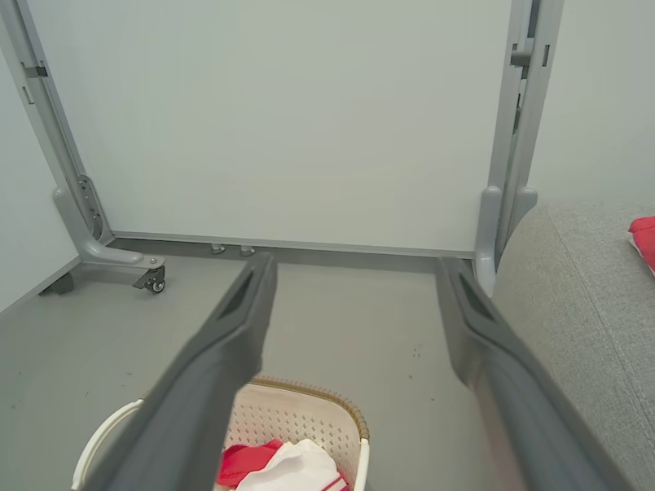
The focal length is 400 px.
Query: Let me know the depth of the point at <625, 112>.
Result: 0.68 m
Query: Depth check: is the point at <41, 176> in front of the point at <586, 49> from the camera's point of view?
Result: No
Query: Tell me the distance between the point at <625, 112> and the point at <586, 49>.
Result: 0.14 m
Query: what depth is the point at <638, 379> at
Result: 0.28 m
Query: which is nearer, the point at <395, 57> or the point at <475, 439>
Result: The point at <475, 439>
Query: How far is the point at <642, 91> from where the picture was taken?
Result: 0.66 m
